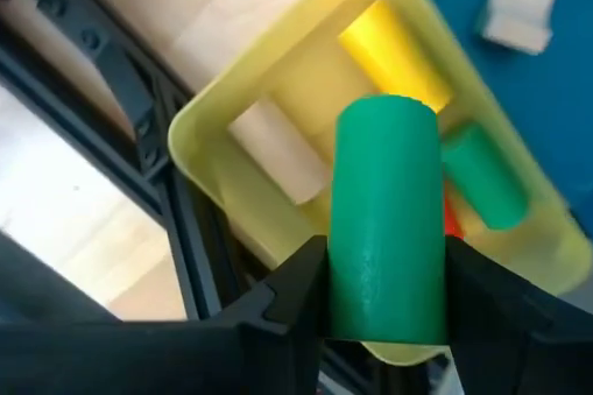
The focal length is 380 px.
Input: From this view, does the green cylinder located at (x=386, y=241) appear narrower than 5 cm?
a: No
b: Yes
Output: b
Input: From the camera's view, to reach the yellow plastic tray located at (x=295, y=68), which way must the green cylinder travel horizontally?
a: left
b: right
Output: a
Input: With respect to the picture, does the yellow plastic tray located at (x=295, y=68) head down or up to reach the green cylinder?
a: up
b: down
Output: b
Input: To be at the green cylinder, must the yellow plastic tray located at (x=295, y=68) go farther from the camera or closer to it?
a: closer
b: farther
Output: a
